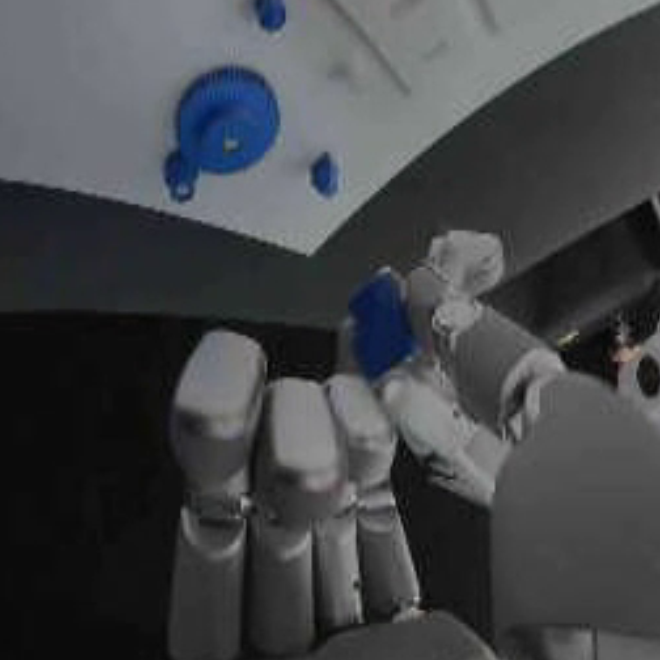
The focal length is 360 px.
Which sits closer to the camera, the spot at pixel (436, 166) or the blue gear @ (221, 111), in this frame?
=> blue gear @ (221, 111)
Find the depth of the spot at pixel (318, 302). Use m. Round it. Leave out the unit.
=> 0.50
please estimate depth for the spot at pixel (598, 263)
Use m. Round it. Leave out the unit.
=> 1.12
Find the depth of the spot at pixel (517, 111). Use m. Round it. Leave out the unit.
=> 0.27
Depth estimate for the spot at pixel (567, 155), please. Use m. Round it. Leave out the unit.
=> 0.33
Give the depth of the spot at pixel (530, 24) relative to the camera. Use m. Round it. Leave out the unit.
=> 0.19
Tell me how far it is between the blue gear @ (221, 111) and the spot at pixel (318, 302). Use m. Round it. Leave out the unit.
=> 0.32
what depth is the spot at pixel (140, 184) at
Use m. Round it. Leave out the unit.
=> 0.22
